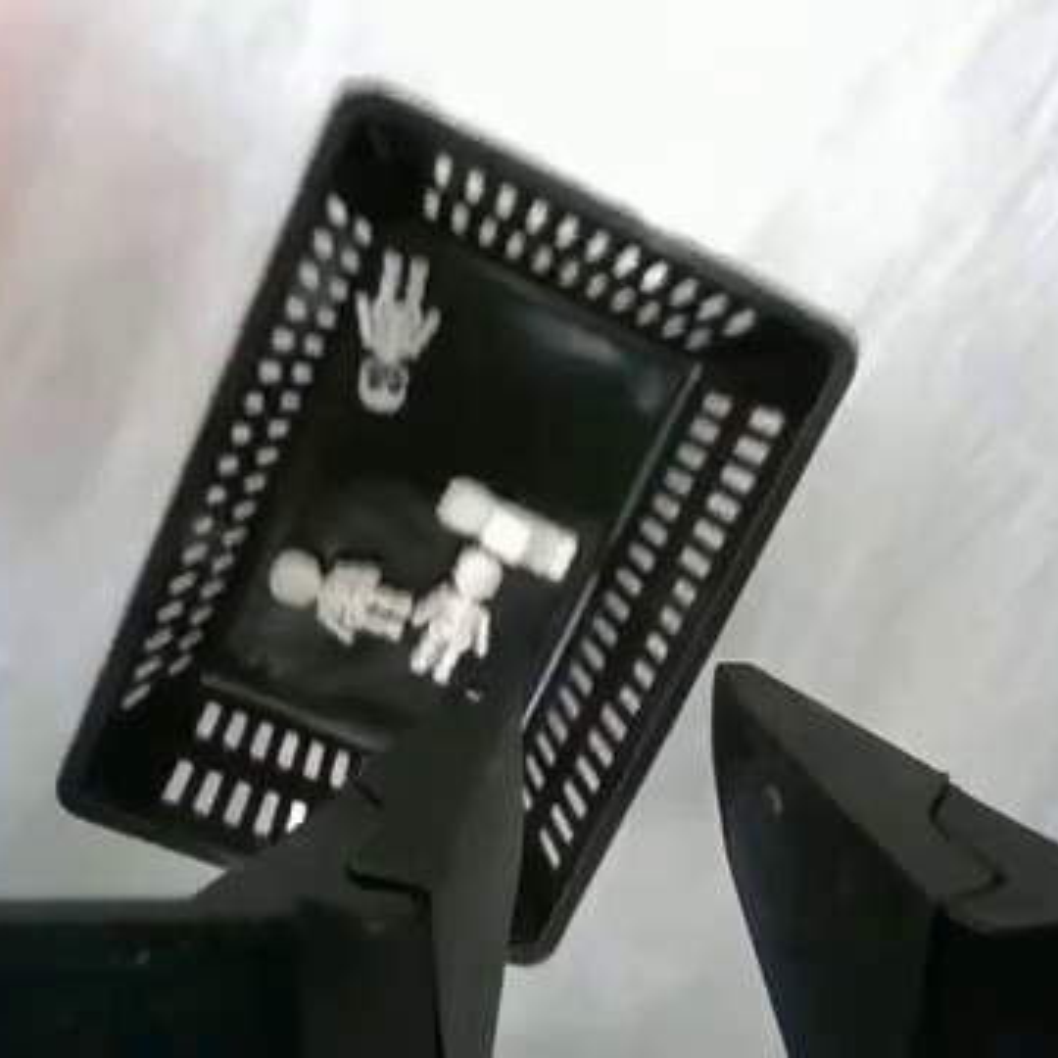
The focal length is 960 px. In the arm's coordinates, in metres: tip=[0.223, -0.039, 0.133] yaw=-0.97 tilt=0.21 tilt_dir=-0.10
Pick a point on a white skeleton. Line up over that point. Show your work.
White skeleton: at (451, 615)
Going straight down, the gripper lands at: (510, 521)
Offset right in the image: about -0.014 m
Offset up in the image: about -0.023 m
Image right, in the arm's axes = (cos(yaw), sin(yaw)) = (cos(-0.97), sin(-0.97)) = (0.565, -0.825)
Image up, in the arm's axes = (-sin(yaw), cos(yaw)) = (0.825, 0.565)
Move = offset right * image right + offset up * image up = -0.014 * (0.565, -0.825) + (-0.023) * (0.825, 0.565) = (-0.027, -0.001) m
Target = tip + move = (0.223, -0.039) + (-0.027, -0.001) = (0.196, -0.040) m
Distance to move = sqrt((-0.027)^2 + (-0.001)^2) = 0.027 m
Already lined up (within 0.02 m)? 0.027 >= 0.02, so no
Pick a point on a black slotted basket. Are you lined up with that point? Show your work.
Black slotted basket: at (627, 383)
Going straight down, the gripper lands at: (510, 521)
Offset right in the image: about 0.030 m
Offset up in the image: about 0.033 m
Image right, in the arm's axes = (cos(yaw), sin(yaw)) = (cos(-0.97), sin(-0.97)) = (0.565, -0.825)
Image up, in the arm's axes = (-sin(yaw), cos(yaw)) = (0.825, 0.565)
Move = offset right * image right + offset up * image up = 0.030 * (0.565, -0.825) + 0.033 * (0.825, 0.565) = (0.044, -0.006) m
Target = tip + move = (0.223, -0.039) + (0.044, -0.006) = (0.267, -0.045) m
Distance to move = sqrt(0.044^2 + (-0.006)^2) = 0.044 m
Lined up (within 0.02 m)? 0.044 >= 0.02, so no
